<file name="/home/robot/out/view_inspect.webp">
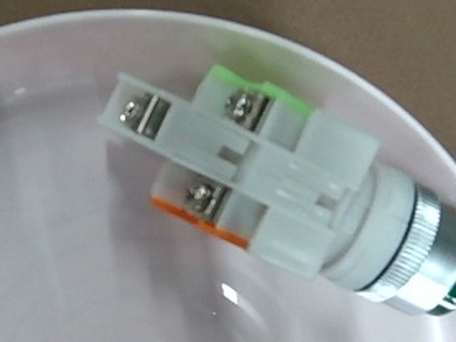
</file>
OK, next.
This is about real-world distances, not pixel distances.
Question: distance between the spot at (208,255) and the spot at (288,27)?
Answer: 5.7 centimeters

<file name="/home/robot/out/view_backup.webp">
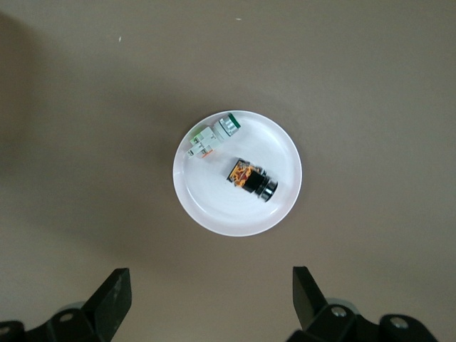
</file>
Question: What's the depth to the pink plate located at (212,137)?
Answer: 36.5 centimeters

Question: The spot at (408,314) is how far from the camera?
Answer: 43.2 centimeters

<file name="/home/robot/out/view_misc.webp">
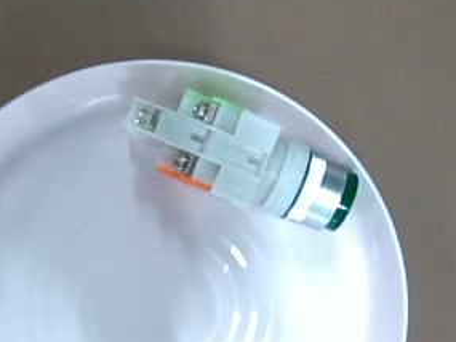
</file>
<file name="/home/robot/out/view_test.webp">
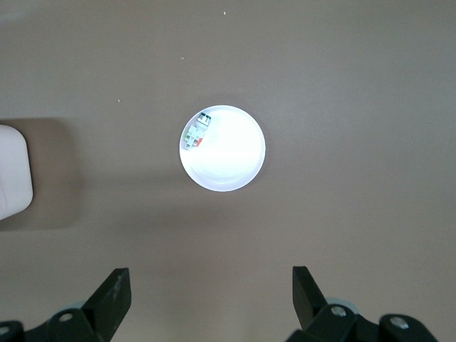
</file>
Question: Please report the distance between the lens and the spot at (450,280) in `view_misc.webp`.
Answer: 24.7 centimeters

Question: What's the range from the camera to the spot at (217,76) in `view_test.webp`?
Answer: 58.9 centimeters

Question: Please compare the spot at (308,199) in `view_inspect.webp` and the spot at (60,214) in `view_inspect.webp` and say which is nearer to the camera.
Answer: The spot at (308,199) in `view_inspect.webp`

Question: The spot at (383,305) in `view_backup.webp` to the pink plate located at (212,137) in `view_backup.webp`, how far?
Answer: 37.6 centimeters

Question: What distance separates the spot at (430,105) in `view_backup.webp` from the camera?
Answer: 36.7 centimeters

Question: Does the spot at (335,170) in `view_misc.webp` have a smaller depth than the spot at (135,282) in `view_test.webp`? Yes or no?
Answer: Yes

